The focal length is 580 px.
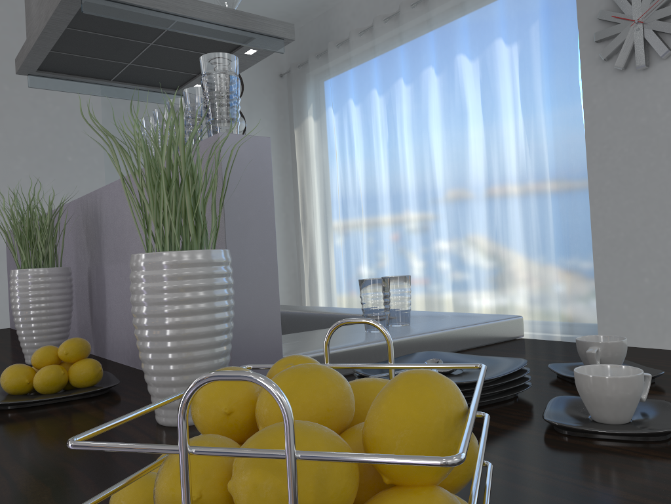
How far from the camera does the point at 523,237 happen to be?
12.7 ft

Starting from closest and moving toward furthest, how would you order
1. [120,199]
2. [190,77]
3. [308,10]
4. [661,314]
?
[120,199], [190,77], [661,314], [308,10]

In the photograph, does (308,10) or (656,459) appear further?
(308,10)

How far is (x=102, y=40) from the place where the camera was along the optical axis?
240cm

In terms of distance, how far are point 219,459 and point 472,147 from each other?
4180 mm

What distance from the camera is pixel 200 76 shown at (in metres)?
2.89

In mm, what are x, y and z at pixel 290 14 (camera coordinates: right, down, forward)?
(-437, -2313, 5659)

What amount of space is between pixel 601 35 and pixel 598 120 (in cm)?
47

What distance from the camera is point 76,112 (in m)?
4.07

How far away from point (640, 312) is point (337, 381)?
337 cm

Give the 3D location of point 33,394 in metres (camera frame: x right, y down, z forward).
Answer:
(-0.55, 0.26, 1.07)

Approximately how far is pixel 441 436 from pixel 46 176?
13.8ft

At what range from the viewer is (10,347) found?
75.1 inches

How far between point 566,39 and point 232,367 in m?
3.82

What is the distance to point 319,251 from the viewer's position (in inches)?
228

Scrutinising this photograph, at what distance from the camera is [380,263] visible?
507 centimetres

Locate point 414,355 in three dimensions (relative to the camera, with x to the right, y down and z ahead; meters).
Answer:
(0.14, 0.18, 1.02)

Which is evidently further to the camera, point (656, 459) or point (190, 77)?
point (190, 77)

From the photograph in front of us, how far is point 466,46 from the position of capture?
420 centimetres

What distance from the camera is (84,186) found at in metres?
4.08

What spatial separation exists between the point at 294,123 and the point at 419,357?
518 cm

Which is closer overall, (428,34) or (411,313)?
(411,313)

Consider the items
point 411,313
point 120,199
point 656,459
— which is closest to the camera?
point 656,459
